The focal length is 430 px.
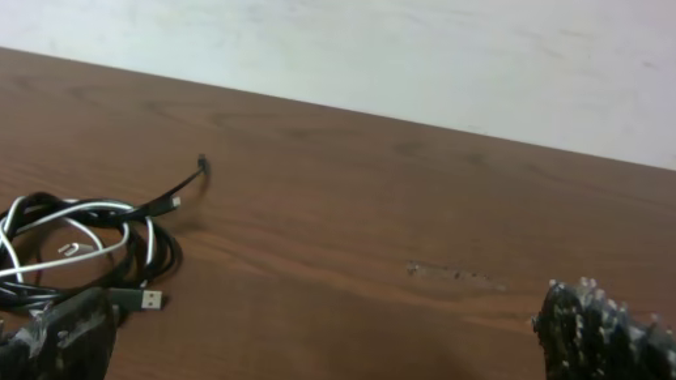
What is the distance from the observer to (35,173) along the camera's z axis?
0.394 metres

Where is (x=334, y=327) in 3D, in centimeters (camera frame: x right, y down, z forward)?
(-0.3, 9.6, 29.9)

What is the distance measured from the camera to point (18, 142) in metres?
0.432

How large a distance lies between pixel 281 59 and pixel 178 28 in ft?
0.512

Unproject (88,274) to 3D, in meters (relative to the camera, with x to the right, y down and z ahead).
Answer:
(-0.184, 0.062, 0.304)

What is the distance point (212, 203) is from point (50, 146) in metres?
0.201

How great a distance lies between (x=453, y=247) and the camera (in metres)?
0.391

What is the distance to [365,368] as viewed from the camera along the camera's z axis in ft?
0.904

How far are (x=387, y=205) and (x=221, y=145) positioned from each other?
204 millimetres

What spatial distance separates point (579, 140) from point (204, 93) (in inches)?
20.93

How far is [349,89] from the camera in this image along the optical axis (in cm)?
60.4

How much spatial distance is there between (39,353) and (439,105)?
58.2 cm

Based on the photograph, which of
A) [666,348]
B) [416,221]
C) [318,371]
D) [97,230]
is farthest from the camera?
[416,221]

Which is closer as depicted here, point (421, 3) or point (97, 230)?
point (97, 230)

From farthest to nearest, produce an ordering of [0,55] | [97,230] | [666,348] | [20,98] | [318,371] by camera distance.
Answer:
[0,55] > [20,98] > [97,230] > [318,371] > [666,348]

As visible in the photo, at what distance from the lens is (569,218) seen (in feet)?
1.504

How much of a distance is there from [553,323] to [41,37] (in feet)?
2.575

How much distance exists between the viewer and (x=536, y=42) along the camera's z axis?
53.7 cm

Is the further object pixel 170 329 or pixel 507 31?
pixel 507 31

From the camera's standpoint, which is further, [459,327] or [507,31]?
[507,31]

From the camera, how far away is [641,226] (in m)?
0.464

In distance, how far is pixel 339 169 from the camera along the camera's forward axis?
0.479 metres

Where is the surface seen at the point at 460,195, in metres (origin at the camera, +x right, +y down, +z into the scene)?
(0.132, 0.005, 0.466)
